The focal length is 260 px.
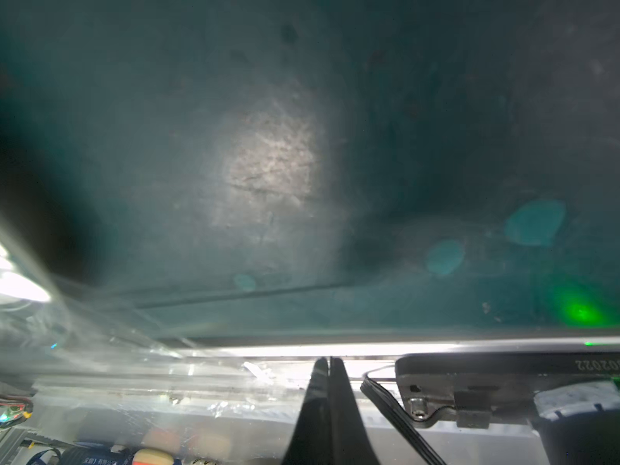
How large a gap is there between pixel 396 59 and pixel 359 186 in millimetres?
34

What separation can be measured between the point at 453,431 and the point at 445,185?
231mm

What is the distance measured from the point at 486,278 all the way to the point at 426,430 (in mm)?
190

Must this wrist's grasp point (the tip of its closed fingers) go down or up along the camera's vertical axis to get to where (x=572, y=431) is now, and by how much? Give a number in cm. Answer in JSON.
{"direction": "down", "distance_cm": 3.1}

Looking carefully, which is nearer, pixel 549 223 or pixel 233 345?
pixel 549 223

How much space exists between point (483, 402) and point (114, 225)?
19.0cm

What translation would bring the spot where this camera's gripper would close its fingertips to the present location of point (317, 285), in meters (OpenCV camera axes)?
(-0.004, -0.028, 0.025)

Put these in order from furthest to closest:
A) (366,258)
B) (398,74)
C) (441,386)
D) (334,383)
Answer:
1. (441,386)
2. (366,258)
3. (334,383)
4. (398,74)

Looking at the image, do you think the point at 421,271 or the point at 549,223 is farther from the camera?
the point at 421,271

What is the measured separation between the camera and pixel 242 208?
0.301 ft

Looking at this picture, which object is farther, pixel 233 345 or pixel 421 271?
pixel 233 345

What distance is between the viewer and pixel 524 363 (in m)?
0.125

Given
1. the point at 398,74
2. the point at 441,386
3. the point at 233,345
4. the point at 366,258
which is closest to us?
the point at 398,74

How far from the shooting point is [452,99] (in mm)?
61

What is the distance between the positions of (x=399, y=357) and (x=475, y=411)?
1.83 inches

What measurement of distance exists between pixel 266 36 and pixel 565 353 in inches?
6.96

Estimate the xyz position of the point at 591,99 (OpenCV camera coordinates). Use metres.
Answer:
(0.063, -0.028, 0.056)

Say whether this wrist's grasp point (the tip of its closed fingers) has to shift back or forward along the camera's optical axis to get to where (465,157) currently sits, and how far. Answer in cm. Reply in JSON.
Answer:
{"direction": "back", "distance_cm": 2.4}

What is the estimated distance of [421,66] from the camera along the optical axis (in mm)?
57

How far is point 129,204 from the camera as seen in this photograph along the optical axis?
9.1cm

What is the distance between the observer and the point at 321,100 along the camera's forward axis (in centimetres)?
6.4

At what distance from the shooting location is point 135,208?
9.2 centimetres

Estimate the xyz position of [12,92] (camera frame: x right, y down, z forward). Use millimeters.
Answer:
(-78, -34, 71)

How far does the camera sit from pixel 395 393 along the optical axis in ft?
0.455

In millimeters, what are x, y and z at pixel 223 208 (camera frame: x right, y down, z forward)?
(-30, -8, 92)

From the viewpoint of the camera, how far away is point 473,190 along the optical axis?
7.7 cm

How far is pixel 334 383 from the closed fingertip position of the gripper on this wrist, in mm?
17
